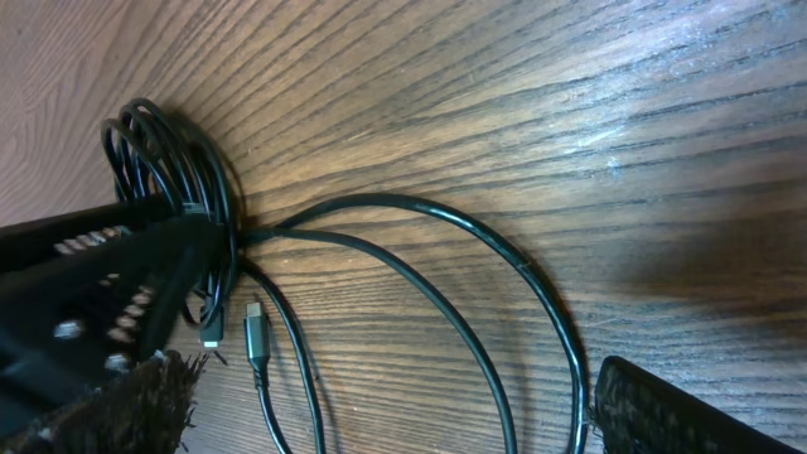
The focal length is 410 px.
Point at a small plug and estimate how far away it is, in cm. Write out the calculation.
Location: (256, 322)
Edges: (255, 303), (259, 385)
Apparent size = √((259 - 255)² + (385 - 303)²) = 82 px
Real size ≈ 4.2 cm
Distance from the camera = focal length · real size / apparent size = 410 · 4.2 / 82 = 21.0 cm
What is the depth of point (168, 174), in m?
0.203
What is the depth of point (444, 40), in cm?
13.3
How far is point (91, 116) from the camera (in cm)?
28.9
